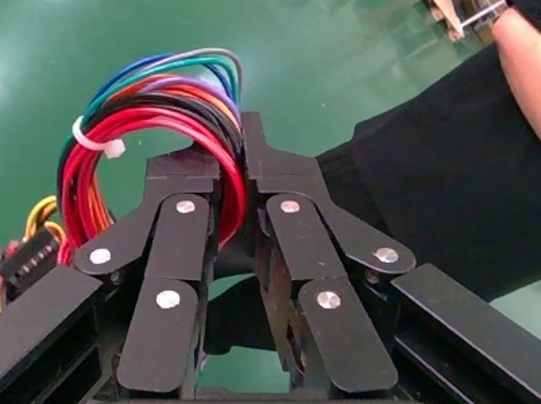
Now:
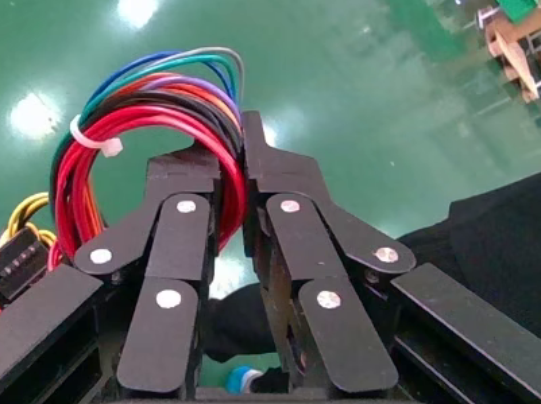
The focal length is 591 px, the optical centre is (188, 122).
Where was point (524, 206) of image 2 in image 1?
[417, 117]
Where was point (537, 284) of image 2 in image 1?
[430, 188]
